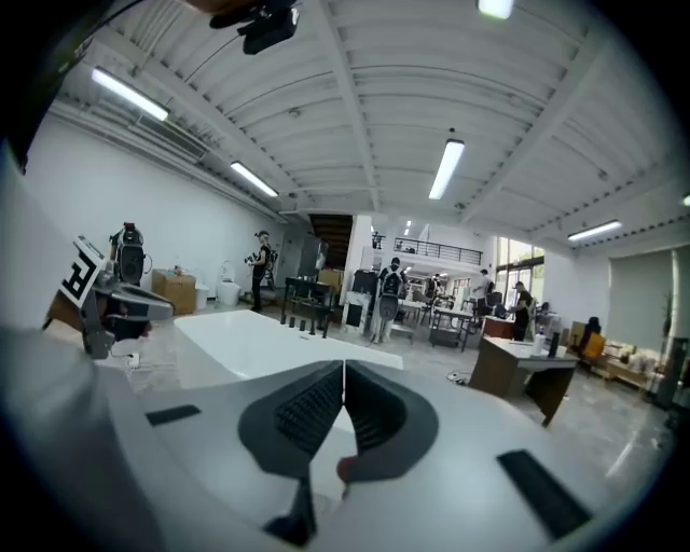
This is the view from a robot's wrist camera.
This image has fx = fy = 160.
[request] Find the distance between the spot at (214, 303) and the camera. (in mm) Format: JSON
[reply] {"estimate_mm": 3013}
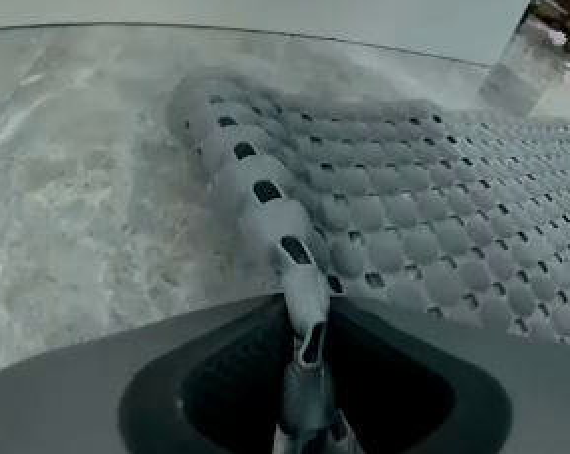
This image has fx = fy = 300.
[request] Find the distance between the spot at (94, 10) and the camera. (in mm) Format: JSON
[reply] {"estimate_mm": 256}
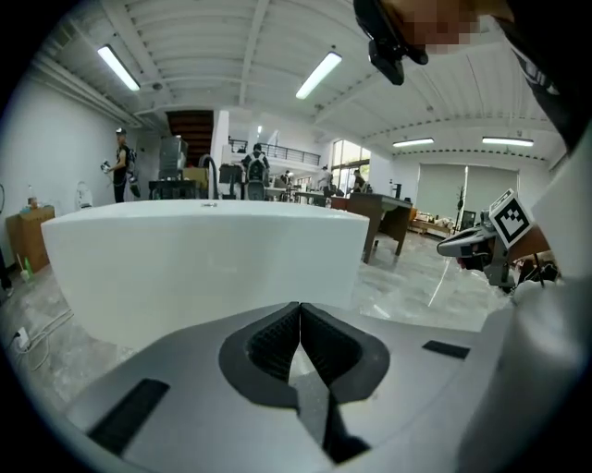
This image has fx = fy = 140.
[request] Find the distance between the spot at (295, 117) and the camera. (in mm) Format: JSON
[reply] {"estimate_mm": 2849}
